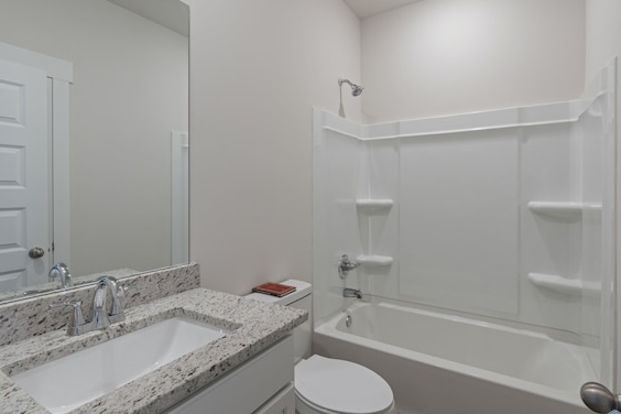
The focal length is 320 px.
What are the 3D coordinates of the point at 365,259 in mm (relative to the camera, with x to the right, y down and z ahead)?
(439, 416, 2544)

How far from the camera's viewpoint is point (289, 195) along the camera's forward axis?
6.26 feet

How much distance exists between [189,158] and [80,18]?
1.83 feet

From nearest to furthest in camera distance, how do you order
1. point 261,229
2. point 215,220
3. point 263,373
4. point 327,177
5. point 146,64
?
point 263,373 → point 146,64 → point 215,220 → point 261,229 → point 327,177

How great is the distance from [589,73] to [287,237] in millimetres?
1989

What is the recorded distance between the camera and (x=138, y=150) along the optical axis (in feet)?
3.98

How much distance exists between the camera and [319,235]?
7.01 ft

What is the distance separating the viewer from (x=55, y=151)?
99cm

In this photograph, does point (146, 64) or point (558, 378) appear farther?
point (558, 378)

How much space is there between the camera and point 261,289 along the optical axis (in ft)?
5.41

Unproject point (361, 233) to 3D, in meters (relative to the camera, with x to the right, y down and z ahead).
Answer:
(0.43, 0.22, 2.62)

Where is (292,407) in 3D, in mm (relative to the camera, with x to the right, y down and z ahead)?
(-58, 658, 1064)

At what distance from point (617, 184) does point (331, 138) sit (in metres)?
1.54

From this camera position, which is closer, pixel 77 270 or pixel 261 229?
pixel 77 270

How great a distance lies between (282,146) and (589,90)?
170 cm

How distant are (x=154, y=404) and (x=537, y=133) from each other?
2388mm

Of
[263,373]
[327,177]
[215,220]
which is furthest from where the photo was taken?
[327,177]

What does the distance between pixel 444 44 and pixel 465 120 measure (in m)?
0.63

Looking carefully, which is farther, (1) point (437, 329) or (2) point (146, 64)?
(1) point (437, 329)

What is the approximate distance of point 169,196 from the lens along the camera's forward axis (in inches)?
51.2

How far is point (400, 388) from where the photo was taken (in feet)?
5.82

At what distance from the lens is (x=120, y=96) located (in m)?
1.15

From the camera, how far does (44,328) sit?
95 cm
